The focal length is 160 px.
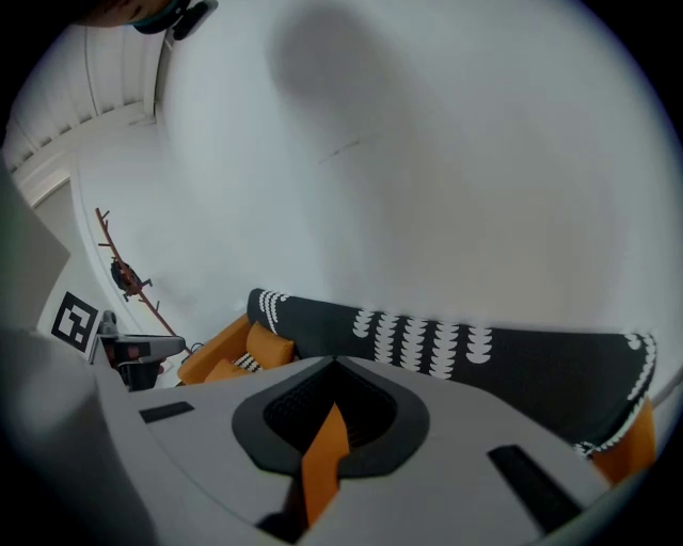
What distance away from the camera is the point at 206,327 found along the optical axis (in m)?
1.349

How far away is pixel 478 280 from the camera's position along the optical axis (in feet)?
0.715

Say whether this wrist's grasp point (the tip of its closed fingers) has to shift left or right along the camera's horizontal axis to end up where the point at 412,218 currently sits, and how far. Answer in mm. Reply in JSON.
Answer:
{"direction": "right", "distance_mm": 124}

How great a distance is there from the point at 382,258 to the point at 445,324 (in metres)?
0.186

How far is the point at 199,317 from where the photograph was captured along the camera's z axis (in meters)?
1.293

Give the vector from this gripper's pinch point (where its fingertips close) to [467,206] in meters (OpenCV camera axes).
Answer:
(0.187, -0.151, 0.074)

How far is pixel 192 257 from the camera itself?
46.58 inches

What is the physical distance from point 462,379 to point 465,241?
26.3 centimetres

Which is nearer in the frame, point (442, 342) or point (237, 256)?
point (442, 342)

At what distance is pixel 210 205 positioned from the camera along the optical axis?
2.288 ft

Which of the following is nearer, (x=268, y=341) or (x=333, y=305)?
(x=333, y=305)

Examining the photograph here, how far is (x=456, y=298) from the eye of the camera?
0.840 ft

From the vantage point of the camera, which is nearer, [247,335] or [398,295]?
[398,295]

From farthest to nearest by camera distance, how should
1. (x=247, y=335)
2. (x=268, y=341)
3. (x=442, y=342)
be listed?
(x=247, y=335) > (x=268, y=341) > (x=442, y=342)

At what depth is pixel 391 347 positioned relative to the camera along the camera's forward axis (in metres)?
0.337

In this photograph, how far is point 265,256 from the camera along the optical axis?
58.4cm

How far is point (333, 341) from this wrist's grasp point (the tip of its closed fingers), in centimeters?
38.5

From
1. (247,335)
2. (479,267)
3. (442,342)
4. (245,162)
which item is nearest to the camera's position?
(479,267)

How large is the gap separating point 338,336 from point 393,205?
364 mm

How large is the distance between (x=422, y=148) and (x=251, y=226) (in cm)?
57.8

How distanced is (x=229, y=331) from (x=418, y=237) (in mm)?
1032

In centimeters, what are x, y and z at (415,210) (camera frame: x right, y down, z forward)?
(11.9, -10.3, 22.9)

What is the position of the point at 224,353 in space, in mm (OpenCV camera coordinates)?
(-649, 438, 740)

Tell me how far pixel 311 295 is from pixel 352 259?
0.791 feet

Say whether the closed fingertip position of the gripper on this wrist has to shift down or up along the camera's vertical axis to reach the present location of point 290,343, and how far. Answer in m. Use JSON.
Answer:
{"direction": "down", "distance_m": 0.232}

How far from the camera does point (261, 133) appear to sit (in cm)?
29.9

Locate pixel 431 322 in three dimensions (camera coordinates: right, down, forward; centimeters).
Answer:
(19.0, 9.7, 30.0)
